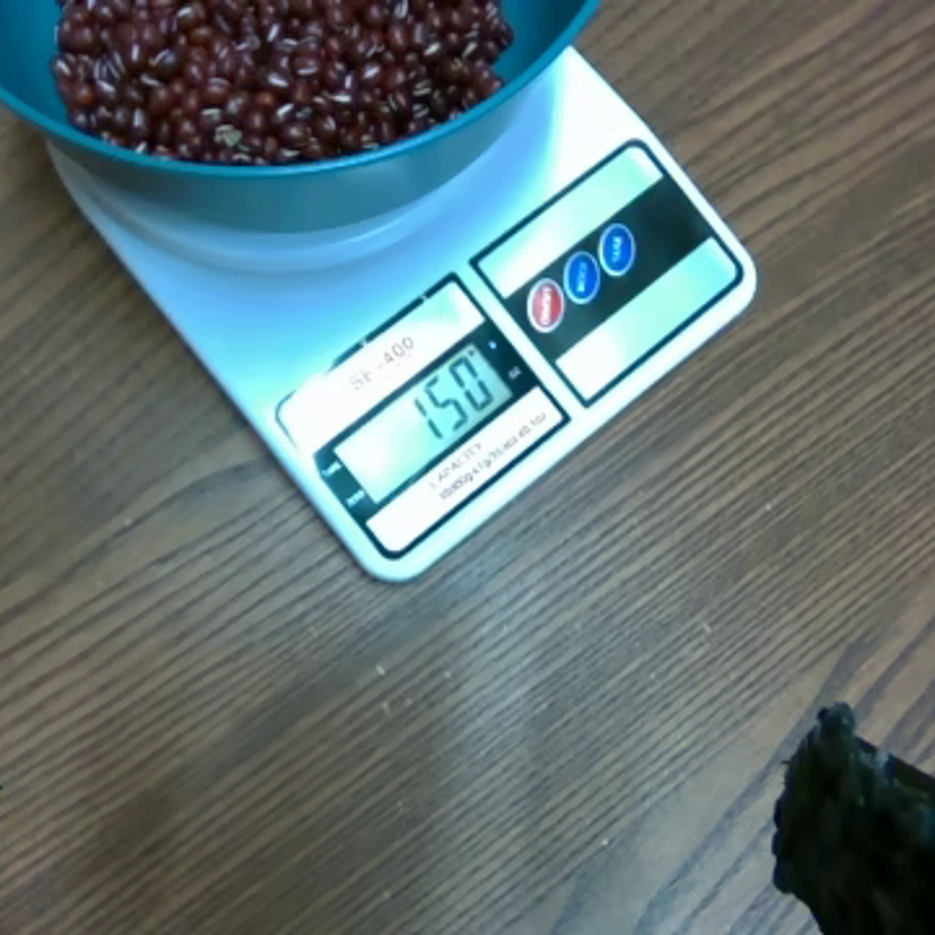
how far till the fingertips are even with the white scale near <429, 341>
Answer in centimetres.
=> 16.7cm along the approach axis.
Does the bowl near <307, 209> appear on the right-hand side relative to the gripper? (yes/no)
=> No.
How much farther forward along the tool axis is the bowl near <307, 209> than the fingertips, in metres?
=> I'd say 0.137m.
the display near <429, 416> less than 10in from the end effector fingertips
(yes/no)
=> Yes.
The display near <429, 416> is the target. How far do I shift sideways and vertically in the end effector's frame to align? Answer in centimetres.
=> Shift 0.8cm to the right and 2.1cm down.
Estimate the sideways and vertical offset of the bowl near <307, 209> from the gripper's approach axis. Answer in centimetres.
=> Move the gripper 2.2cm to the left and 4.0cm up.
